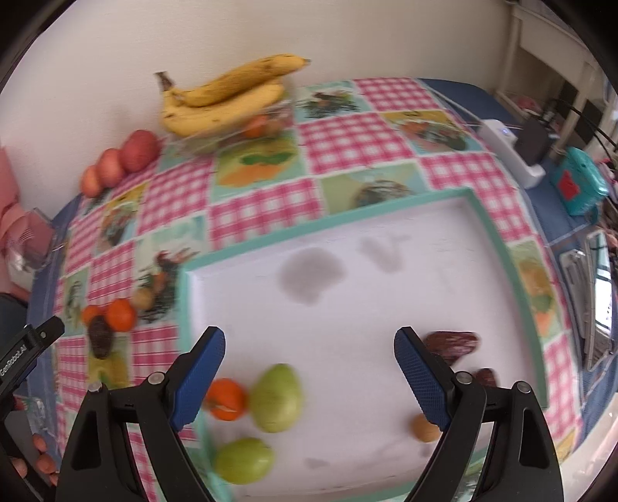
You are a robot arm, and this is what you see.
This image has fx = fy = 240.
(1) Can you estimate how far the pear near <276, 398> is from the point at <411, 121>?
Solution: 36.5 cm
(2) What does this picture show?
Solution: A gripper with two dark fingers with blue pads is over a white tray with a green rim, which holds some fruit and other small items and sits on a checkered tablecloth with more fruit around it.
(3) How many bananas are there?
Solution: There are two bananas.
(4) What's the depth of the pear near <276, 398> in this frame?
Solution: 13.9 cm
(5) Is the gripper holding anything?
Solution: No, there is nothing between its open fingers.
